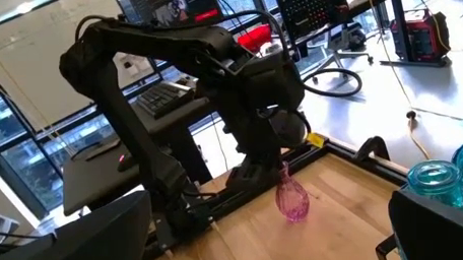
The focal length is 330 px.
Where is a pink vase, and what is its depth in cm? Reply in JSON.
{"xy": [292, 200], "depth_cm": 57.9}
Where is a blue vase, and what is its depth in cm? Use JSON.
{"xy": [437, 182], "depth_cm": 19.9}
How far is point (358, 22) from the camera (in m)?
3.507
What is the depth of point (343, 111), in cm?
290.7
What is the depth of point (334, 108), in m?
3.035
